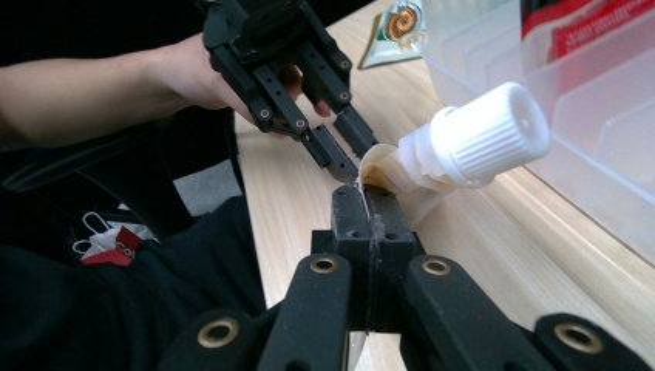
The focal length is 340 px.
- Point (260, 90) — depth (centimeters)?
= 21.0
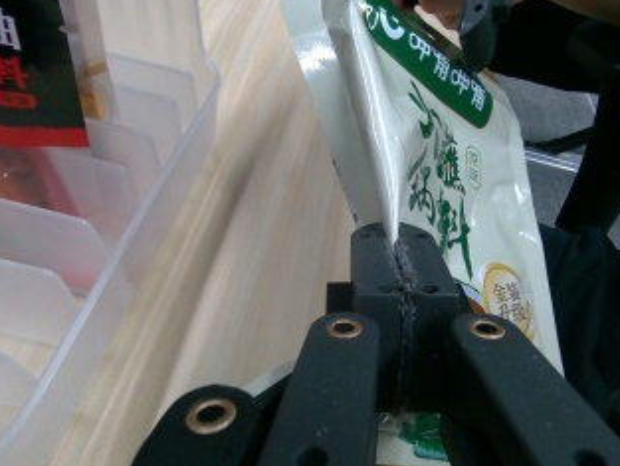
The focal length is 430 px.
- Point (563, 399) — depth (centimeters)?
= 5.2
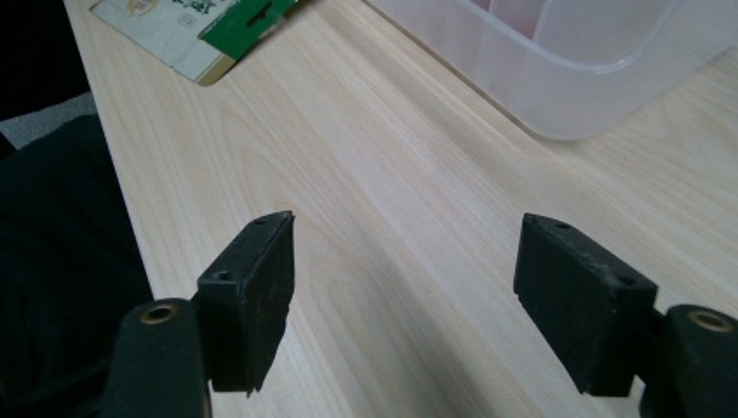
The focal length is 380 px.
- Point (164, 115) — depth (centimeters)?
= 23.4
